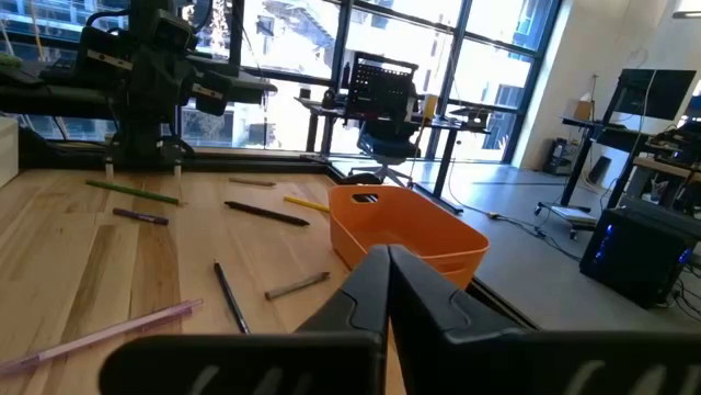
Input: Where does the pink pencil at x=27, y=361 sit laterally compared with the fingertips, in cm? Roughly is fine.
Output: About 25 centimetres to the left, I think.
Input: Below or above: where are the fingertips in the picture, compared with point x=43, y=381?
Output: The fingertips appear above point x=43, y=381 in the picture.
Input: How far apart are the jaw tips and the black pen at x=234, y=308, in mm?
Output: My estimate: 286 millimetres.
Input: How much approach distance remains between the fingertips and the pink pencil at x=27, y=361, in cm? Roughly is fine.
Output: Roughly 10 centimetres.
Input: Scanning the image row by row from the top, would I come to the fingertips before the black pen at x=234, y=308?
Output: Yes.
